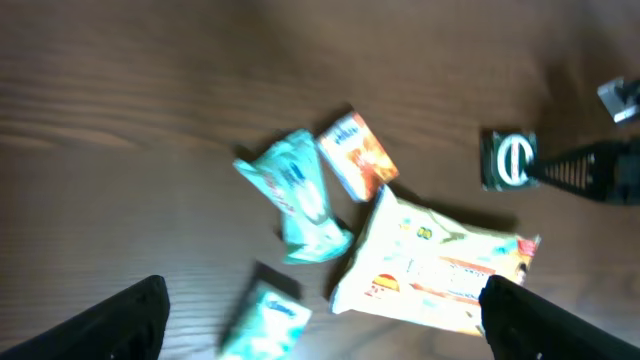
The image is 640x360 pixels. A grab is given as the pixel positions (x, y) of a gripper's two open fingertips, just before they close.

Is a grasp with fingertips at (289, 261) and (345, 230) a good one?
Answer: No

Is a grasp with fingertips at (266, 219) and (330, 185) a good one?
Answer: Yes

